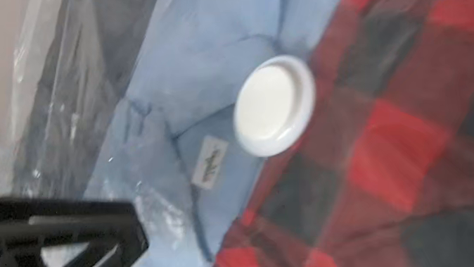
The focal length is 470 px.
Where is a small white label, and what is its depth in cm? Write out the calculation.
Location: (214, 146)
Opposite edges: (201, 187), (218, 138)
Span in the image = √((218 − 201)² + (187 − 138)²) = 52 px
Physical span ≈ 3.3 cm
Distance from the camera = focal length × physical span / span in the image = 470 × 3.3 / 52 = 29.8 cm
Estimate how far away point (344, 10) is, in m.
0.255
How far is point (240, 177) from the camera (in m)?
0.296
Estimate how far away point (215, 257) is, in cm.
28.2
